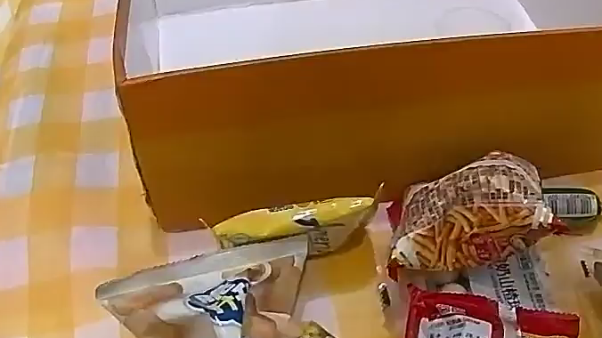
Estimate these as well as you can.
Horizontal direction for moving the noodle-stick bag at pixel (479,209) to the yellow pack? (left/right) left
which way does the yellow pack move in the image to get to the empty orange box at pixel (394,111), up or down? up
